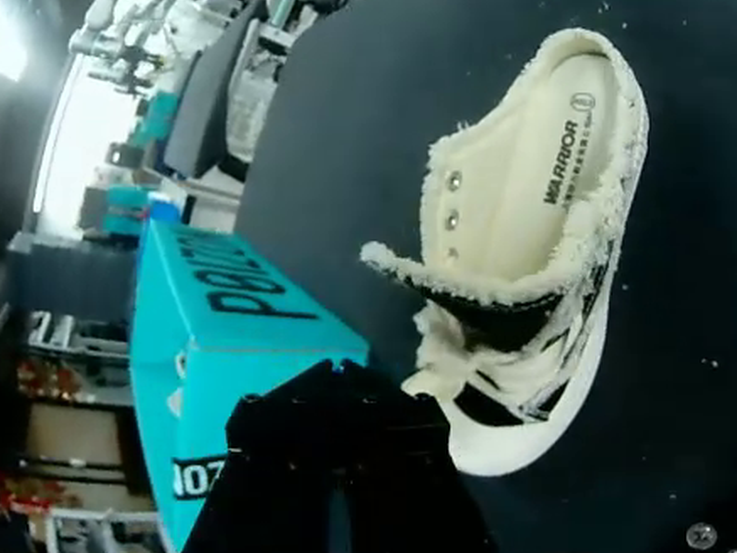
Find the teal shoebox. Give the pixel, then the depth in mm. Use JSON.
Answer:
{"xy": [226, 331], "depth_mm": 238}

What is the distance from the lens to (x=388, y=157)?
0.32 m

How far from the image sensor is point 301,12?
2480mm

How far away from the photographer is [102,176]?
3.86 m

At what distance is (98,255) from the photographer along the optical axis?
4.118 feet

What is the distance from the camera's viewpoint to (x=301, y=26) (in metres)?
2.33

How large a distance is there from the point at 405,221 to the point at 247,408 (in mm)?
237

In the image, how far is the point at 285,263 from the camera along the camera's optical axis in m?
0.44

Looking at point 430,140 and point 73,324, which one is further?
point 73,324

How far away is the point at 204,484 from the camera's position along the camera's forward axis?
24.3 cm

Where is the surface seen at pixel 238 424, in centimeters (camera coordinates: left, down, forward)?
(3.2, 3.8, 8.0)

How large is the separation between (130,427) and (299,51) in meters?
3.84

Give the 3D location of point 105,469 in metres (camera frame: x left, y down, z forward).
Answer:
(1.526, 1.228, 1.469)

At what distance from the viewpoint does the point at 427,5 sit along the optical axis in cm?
29.8

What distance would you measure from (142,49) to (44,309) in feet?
4.01

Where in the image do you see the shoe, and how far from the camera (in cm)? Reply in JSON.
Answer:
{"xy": [528, 246], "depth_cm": 19.1}

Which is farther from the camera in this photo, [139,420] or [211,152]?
[211,152]

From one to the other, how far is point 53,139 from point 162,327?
202.41 inches

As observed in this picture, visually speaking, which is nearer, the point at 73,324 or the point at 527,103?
the point at 527,103
